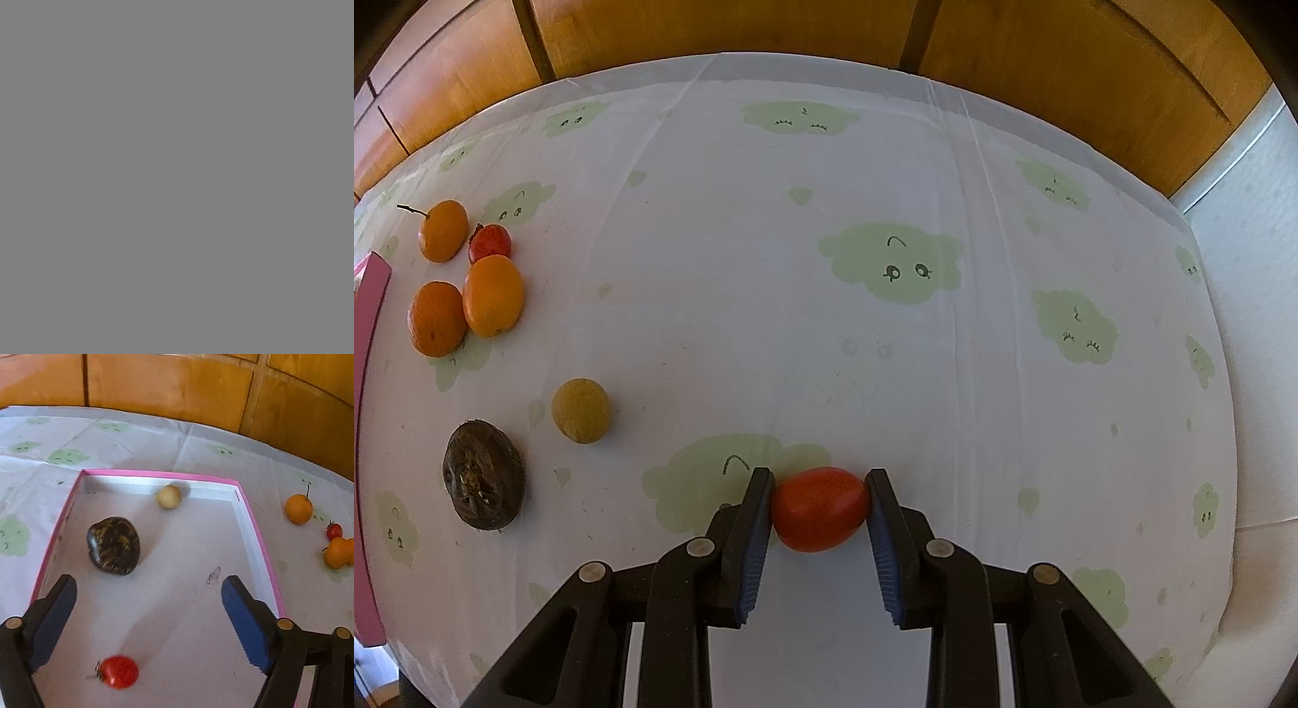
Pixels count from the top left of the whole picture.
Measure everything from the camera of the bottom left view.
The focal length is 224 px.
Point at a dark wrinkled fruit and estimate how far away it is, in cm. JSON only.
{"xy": [114, 545], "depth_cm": 17.5}
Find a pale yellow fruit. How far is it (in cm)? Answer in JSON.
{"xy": [169, 496], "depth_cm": 23.7}
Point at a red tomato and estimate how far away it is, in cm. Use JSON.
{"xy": [118, 671], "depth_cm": 11.3}
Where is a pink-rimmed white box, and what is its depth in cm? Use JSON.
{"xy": [252, 525], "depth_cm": 20.5}
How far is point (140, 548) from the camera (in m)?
0.209
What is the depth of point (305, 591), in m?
0.186
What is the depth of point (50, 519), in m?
0.230
